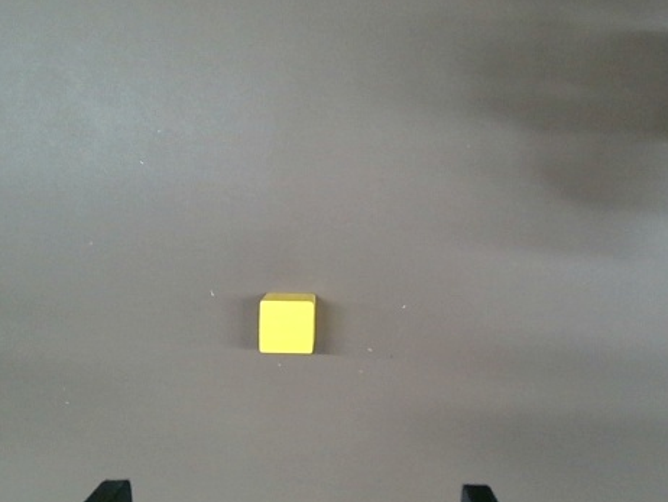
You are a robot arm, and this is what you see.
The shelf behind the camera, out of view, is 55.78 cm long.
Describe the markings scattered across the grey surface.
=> The surface has a few tiny pale specks scattered over it.
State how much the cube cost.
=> Can't tell from the photo.
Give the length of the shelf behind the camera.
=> 55.78 cm
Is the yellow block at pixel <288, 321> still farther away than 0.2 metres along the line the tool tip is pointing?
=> Yes
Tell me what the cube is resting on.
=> A plain grey surface.
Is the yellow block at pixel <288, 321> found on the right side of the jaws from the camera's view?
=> No
